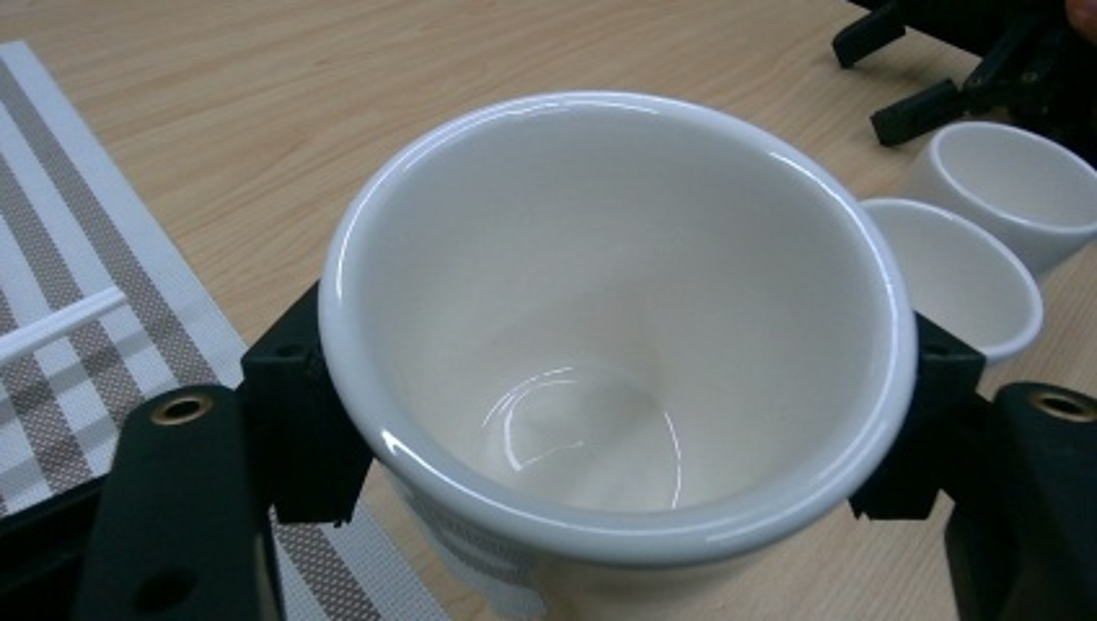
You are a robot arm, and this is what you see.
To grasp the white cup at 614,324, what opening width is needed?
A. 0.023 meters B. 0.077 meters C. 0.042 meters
B
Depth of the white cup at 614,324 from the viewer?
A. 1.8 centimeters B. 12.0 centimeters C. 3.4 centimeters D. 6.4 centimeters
B
